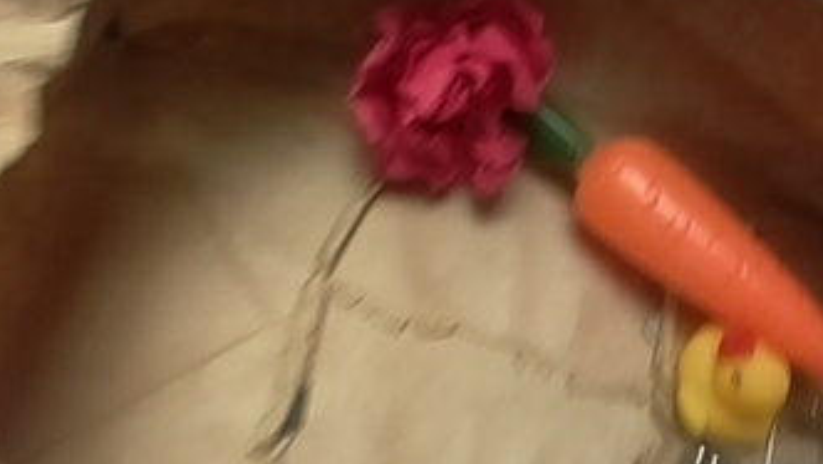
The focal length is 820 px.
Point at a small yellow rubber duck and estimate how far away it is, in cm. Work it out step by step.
Position in the image: (734, 380)
Endpoints: (677, 373), (785, 402)
Size in pixels = √((785 - 677)² + (402 - 373)²) = 112 px
Real size ≈ 2.9 cm
Depth = focal length × real size / size in pixels = 820 × 2.9 / 112 = 21.2 cm
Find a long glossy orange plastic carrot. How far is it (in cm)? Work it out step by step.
Position in the image: (640, 204)
Endpoints: (699, 307), (755, 237)
Size in pixels = √((755 - 699)² + (307 - 237)²) = 90 px
Real size ≈ 2.4 cm
Depth = focal length × real size / size in pixels = 820 × 2.4 / 90 = 21.9 cm
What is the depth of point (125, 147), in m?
0.257
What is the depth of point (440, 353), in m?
0.245
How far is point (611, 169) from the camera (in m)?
0.226
